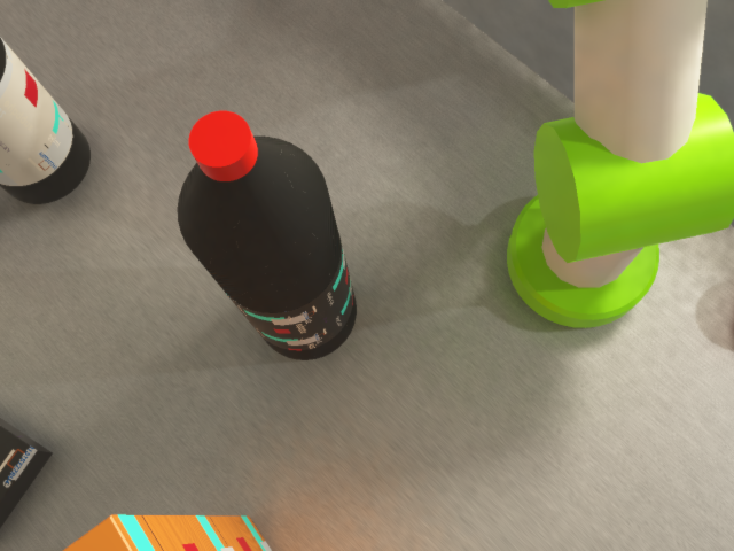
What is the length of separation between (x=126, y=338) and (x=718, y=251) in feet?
1.71

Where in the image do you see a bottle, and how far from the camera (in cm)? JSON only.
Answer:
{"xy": [267, 235], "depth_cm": 39.9}

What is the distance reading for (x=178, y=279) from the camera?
667 millimetres

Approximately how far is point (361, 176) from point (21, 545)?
1.381 feet

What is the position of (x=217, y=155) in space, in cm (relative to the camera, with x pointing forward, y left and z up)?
(35.3, 7.1, 5.7)

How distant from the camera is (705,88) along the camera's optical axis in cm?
106.0

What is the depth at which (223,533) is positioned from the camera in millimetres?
484

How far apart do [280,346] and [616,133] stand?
300 mm

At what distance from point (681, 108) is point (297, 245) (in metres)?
0.24

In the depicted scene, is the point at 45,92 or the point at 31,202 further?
the point at 31,202

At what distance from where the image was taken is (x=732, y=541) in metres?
0.57

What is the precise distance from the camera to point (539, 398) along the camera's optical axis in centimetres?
61.7

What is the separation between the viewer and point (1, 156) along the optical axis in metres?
0.61

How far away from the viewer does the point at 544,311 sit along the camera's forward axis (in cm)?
62.1

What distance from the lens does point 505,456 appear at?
0.60 metres

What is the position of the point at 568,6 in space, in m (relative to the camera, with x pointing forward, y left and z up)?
(0.399, -0.108, 0.144)

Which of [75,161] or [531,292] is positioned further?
[75,161]
